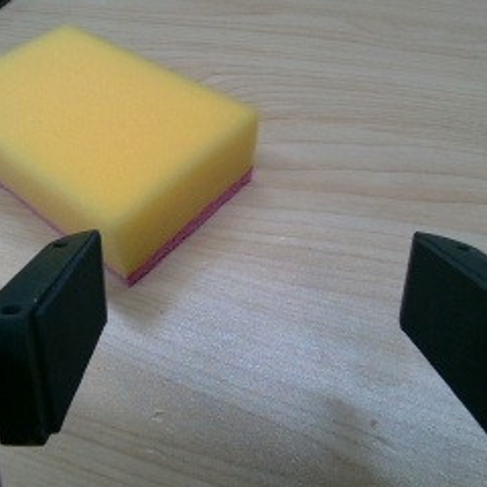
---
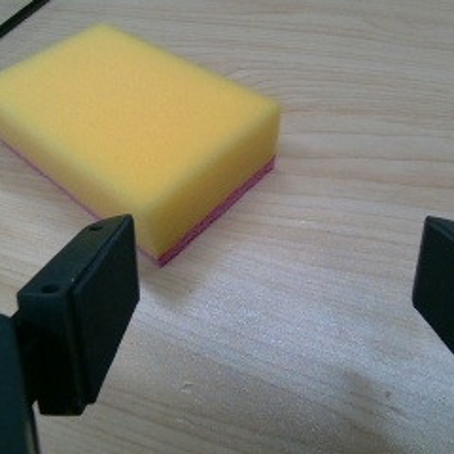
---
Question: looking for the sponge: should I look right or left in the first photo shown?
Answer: left

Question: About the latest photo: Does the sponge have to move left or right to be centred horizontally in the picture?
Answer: right

